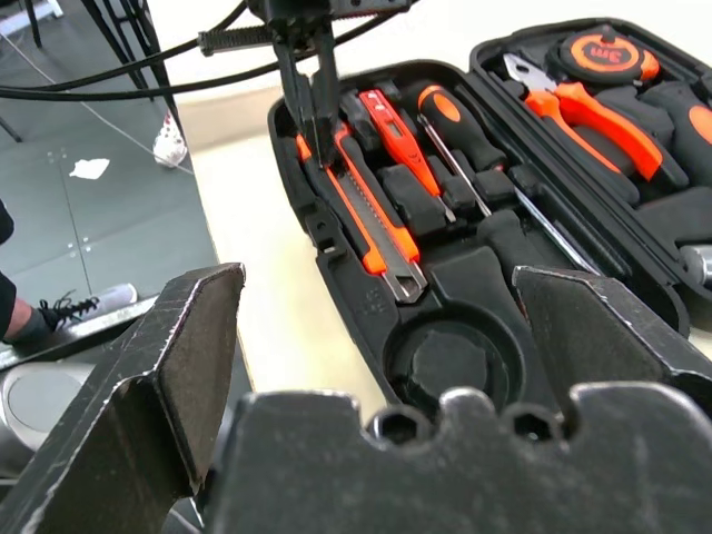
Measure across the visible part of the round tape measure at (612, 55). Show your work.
Physical span ≈ 6.1 cm
Edge pixels: (560, 55), (652, 55)
Span in pixels = 652 - 560 = 92 px
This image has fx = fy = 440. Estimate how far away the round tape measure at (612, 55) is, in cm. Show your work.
Distance = focal length * physical span / span in pixels = 440 * 6.1 / 92 = 29.2 cm
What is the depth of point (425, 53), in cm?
36.8
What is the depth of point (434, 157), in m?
0.267
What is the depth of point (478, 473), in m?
0.043
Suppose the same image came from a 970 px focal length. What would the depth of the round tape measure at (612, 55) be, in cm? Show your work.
Distance = focal length * physical span / span in pixels = 970 * 6.1 / 92 = 64.3 cm
